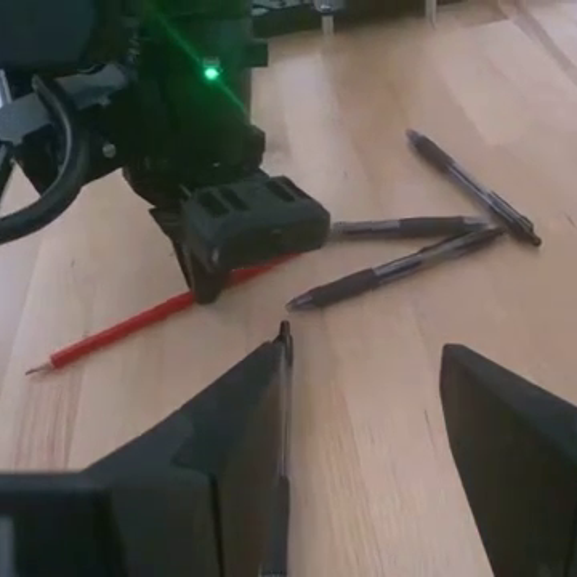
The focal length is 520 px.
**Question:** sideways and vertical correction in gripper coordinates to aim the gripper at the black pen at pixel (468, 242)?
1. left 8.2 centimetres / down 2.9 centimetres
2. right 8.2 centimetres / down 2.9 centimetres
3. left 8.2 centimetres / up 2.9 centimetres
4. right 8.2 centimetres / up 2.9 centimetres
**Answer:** 2

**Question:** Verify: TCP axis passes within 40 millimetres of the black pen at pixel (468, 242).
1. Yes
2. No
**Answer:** 2

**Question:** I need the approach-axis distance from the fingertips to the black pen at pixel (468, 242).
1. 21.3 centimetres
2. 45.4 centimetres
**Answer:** 1

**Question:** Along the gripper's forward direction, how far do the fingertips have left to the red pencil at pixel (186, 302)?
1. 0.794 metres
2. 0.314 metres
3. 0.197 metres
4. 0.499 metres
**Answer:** 3

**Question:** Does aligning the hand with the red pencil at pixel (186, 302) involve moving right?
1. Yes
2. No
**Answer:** 2

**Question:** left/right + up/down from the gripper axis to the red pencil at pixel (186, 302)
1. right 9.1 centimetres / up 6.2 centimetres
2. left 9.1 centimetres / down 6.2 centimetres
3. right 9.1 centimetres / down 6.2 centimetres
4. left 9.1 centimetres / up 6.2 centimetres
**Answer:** 2

